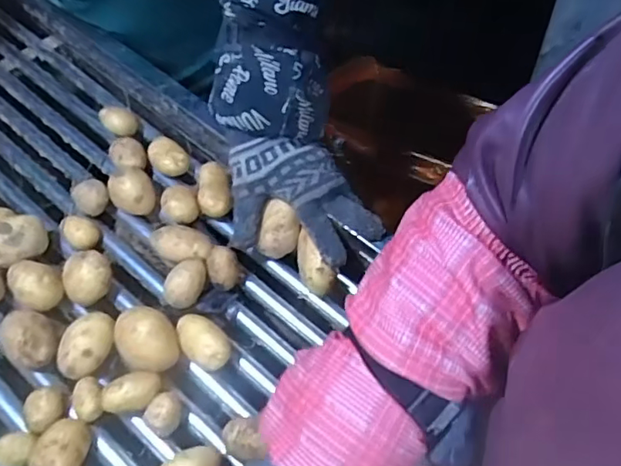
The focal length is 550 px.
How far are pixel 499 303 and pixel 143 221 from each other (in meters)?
0.42

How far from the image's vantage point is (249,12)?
51.1 centimetres

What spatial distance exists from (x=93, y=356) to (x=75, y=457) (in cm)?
7.9

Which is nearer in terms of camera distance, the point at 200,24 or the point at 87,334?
the point at 87,334

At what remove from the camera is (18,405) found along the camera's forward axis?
53.0cm

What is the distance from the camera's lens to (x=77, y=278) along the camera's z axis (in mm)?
548

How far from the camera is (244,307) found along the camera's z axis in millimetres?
565

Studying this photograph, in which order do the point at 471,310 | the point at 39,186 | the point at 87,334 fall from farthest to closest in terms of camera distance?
1. the point at 39,186
2. the point at 87,334
3. the point at 471,310

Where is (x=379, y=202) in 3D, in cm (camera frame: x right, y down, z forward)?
(15.1, -6.5, 117.3)

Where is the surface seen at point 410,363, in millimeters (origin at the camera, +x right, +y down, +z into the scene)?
(63, 81, 343)

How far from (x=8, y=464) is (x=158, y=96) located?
0.39 metres

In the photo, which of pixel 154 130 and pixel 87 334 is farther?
pixel 154 130

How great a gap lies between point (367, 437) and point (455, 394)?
2.47 inches

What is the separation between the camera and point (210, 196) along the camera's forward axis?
599 millimetres

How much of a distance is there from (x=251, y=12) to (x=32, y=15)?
41.5 centimetres

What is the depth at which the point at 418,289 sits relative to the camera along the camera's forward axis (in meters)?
0.35

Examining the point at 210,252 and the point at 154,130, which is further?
the point at 154,130

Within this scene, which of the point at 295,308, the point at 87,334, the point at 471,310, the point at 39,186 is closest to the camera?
the point at 471,310

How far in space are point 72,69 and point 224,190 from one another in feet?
0.99

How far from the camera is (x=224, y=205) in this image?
1.949ft

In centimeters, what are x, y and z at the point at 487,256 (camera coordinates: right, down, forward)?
(10.9, 1.5, 32.9)

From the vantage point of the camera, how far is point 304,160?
0.55 meters

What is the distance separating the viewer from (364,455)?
0.34 metres
